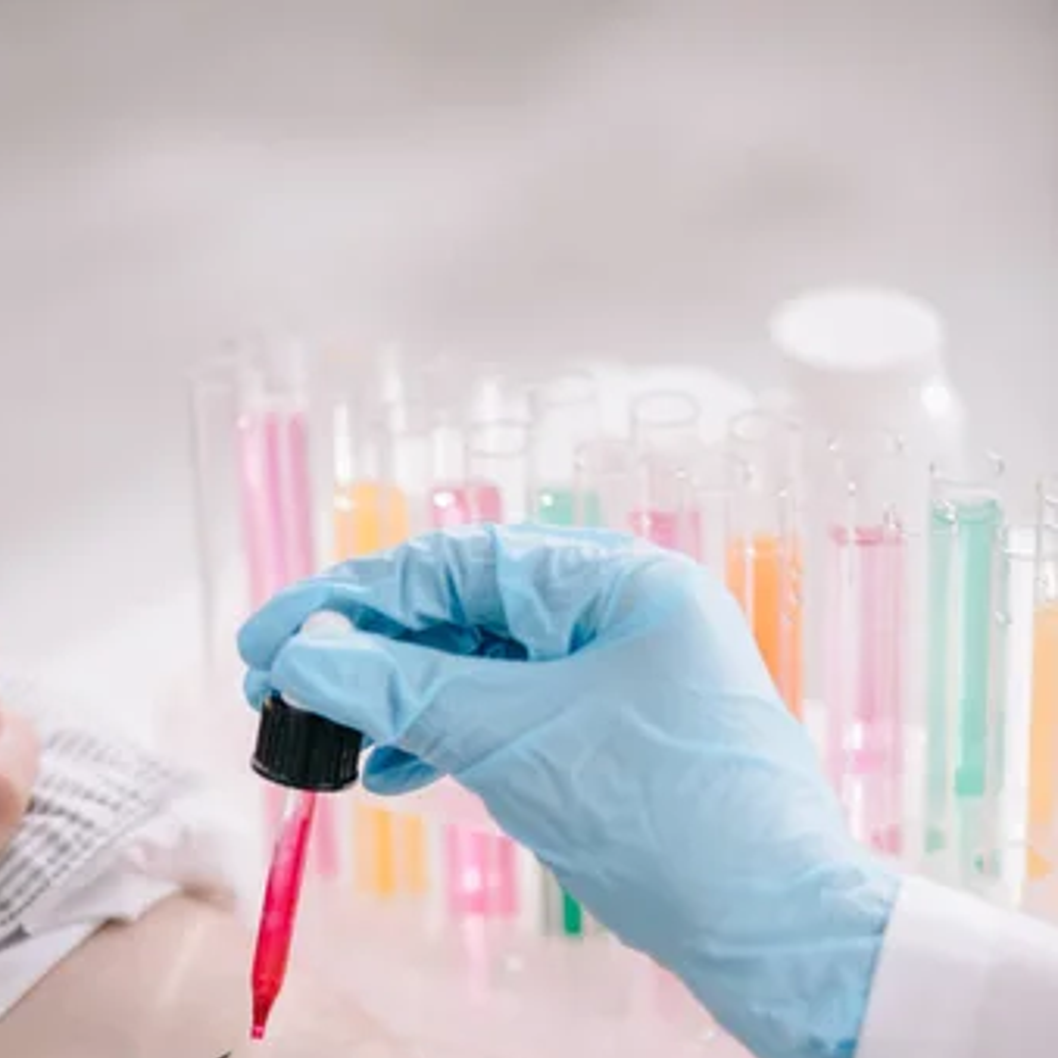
Query: How long would the pipette located at column 304, row 775 be if I held it up to a ruler?
[a] 87 millimetres
[b] 185 millimetres
[c] 830 millimetres
[d] 392 millimetres
Result: a
Query: Next, the distance between the pipette located at column 304, row 775 and the blue latex glove located at column 610, row 759.
[a] 274 millimetres
[b] 32 millimetres
[c] 65 millimetres
[d] 134 millimetres
Result: c
Query: Work out how far the pipette located at column 304, row 775 is from the camera's viewpoint.
[a] 721 millimetres
[b] 1430 millimetres
Result: a
